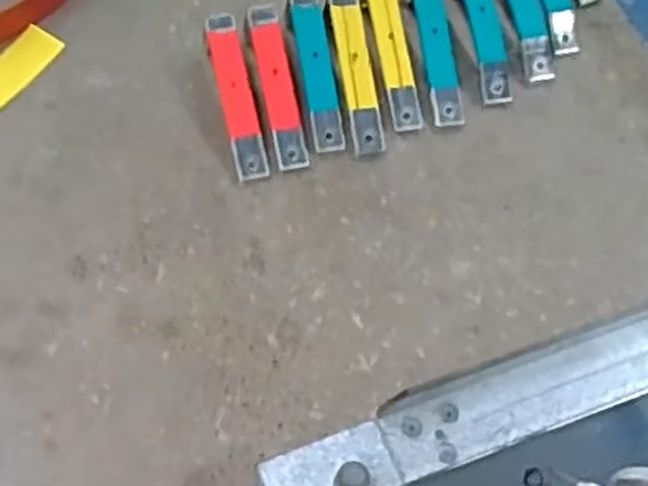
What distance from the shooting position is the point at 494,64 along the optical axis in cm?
176.4

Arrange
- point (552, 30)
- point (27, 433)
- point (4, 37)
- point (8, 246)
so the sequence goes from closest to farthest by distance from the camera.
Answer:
point (27, 433) → point (8, 246) → point (4, 37) → point (552, 30)

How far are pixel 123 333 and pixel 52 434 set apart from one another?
222 millimetres

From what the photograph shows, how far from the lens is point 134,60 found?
1.71m

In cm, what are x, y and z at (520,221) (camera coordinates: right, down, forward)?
(39.9, -4.3, 165.2)

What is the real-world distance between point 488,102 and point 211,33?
24.20 inches

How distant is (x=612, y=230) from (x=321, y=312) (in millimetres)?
628

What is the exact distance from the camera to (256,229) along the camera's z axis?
5.119ft

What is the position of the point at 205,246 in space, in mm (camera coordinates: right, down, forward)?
(-233, 8, 1533)

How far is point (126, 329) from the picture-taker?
1431mm

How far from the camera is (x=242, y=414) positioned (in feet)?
4.46

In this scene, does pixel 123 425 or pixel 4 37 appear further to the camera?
pixel 4 37

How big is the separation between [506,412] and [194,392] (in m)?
0.94

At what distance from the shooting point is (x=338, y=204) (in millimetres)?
1611

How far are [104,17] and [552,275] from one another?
3.682 ft

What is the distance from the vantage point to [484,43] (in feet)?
5.86

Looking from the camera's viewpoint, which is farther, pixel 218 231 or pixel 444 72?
pixel 444 72

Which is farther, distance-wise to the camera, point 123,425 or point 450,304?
point 450,304

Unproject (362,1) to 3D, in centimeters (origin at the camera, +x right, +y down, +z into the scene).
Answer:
(8.2, -52.7, 174.8)

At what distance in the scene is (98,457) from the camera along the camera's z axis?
129.8 cm

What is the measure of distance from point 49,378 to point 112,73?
2.275 ft

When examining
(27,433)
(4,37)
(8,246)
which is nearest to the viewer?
(27,433)

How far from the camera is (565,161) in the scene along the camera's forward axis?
174.0 cm
